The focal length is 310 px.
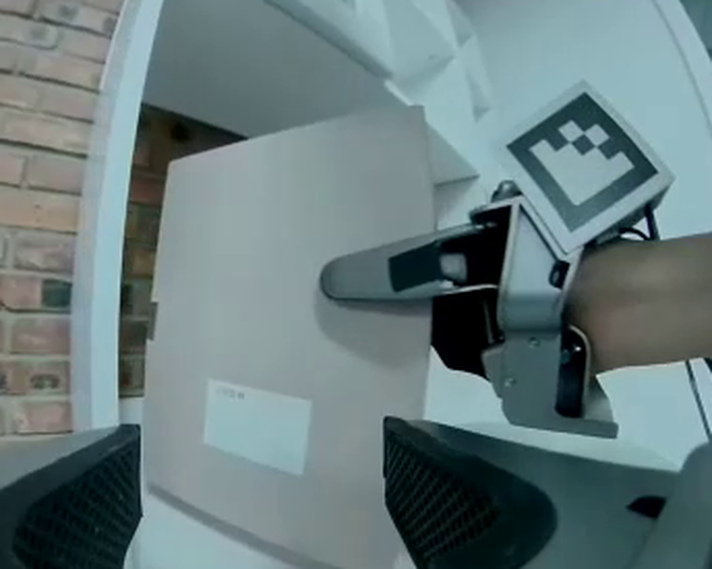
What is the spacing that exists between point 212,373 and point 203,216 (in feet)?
0.42

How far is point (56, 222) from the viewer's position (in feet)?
0.96

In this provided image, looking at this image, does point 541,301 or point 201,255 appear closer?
point 541,301

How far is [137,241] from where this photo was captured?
1.277 feet

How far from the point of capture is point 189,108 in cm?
37.1

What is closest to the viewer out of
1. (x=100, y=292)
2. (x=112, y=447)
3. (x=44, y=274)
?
(x=112, y=447)

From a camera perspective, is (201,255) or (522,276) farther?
(201,255)

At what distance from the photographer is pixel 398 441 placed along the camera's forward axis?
0.285ft

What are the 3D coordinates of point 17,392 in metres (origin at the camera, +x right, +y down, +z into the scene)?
(-0.428, 0.155, 0.245)

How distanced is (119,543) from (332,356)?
155mm

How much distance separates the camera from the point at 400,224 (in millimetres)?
196

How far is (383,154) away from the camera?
20.3 cm

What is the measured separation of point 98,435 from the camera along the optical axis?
0.06 meters

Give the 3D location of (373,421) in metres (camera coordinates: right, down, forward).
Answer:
(0.013, 0.084, 0.190)

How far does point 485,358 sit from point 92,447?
0.17 meters

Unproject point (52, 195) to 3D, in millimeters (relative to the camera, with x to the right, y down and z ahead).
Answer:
(-402, -124, 284)

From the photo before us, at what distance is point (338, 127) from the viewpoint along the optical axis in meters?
0.21

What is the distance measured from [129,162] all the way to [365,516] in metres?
0.27

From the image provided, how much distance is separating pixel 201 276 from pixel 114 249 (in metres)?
0.09

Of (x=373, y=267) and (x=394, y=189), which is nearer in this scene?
(x=373, y=267)

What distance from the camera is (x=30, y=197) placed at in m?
0.26

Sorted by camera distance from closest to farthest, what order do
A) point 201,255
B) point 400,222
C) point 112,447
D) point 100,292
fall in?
point 112,447
point 100,292
point 400,222
point 201,255

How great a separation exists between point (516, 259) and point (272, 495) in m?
0.21
